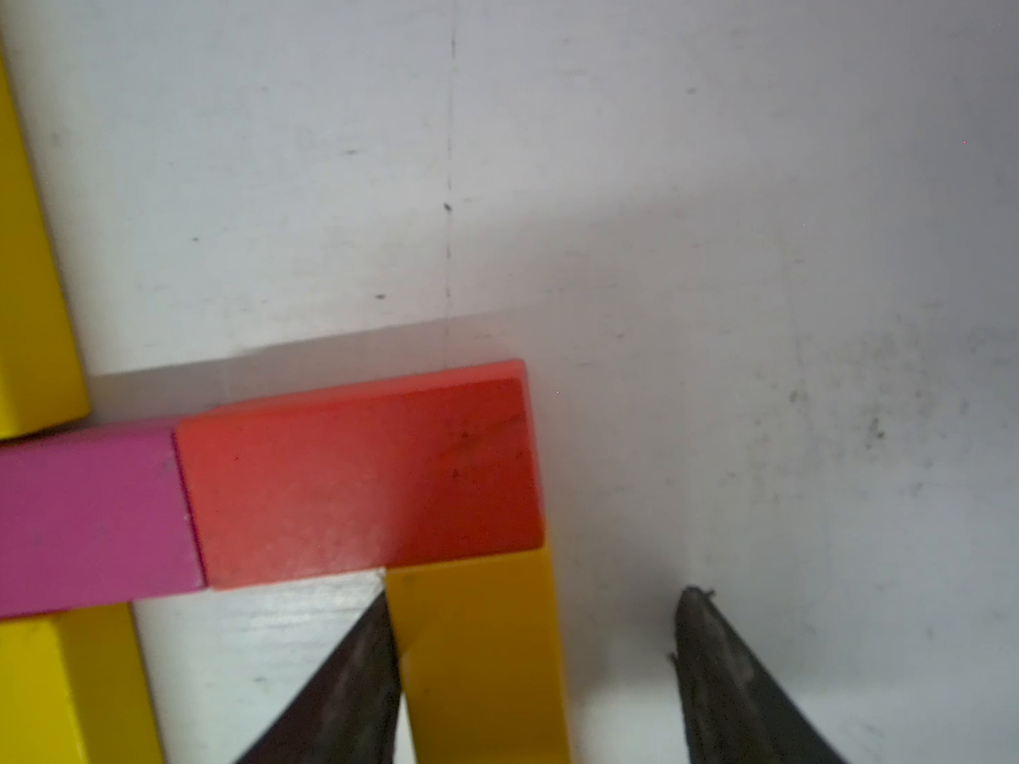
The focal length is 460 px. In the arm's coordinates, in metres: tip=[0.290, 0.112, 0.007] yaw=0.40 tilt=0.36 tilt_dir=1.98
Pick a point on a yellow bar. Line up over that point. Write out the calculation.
Yellow bar: pixel (473, 611)
Where the gripper would land: (553, 619)
Gap right in the image: about -0.015 m
Gap up in the image: about 0.012 m
Image right, in the arm's axes = (cos(yaw), sin(yaw)) = (cos(0.40), sin(0.40)) = (0.921, 0.389)
Image up, in the arm's axes = (-sin(yaw), cos(yaw)) = (-0.389, 0.921)
Move = gap right * image right + gap up * image up = -0.015 * (0.921, 0.389) + 0.012 * (-0.389, 0.921) = (-0.018, 0.005) m
New position = tip + move = (0.290, 0.112) + (-0.018, 0.005) = (0.272, 0.117) m
Length of the move = sqrt((-0.018)^2 + 0.005^2) = 0.019 m
Lined up to begin with (within 0.02 m)? 0.019 < 0.02, so yes
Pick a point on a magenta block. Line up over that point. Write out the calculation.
Magenta block: pixel (52, 522)
Where the gripper would land: (553, 619)
Gap right in the image: about -0.090 m
Gap up in the image: about 0.024 m
Image right, in the arm's axes = (cos(yaw), sin(yaw)) = (cos(0.40), sin(0.40)) = (0.921, 0.389)
Image up, in the arm's axes = (-sin(yaw), cos(yaw)) = (-0.389, 0.921)
Move = gap right * image right + gap up * image up = -0.090 * (0.921, 0.389) + 0.024 * (-0.389, 0.921) = (-0.092, -0.013) m
New position = tip + move = (0.290, 0.112) + (-0.092, -0.013) = (0.198, 0.099) m
Length of the move = sqrt((-0.092)^2 + (-0.013)^2) = 0.093 m
Lined up to begin with (within 0.02 m)? 0.093 >= 0.02, so no
